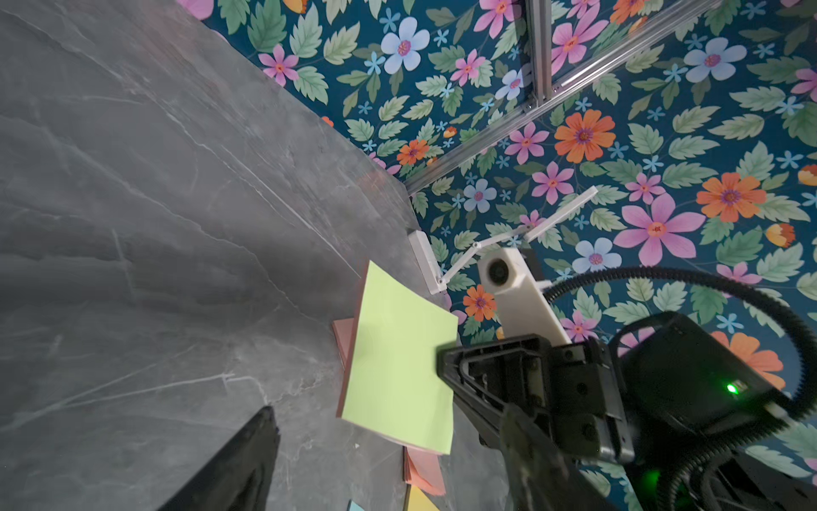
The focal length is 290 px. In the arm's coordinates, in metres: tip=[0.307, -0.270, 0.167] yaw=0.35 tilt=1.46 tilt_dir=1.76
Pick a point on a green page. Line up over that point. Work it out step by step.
Green page: pixel (398, 401)
Where the gripper would land: (157, 500)
Error right in the picture: about 0.039 m
Error up in the picture: about 0.029 m
Picture right, in the arm's axes = (cos(yaw), sin(yaw)) = (cos(0.35), sin(0.35)) = (0.939, 0.343)
Picture up, in the arm's axes = (-sin(yaw), cos(yaw)) = (-0.343, 0.939)
Move = error right * picture right + error up * picture up = 0.039 * (0.939, 0.343) + 0.029 * (-0.343, 0.939) = (0.027, 0.041) m
New position = tip + move = (0.307, -0.270) + (0.027, 0.041) = (0.334, -0.229) m
Distance to move = sqrt(0.027^2 + 0.041^2) = 0.049 m
Lined up already (within 0.02 m)? 0.049 >= 0.02, so no
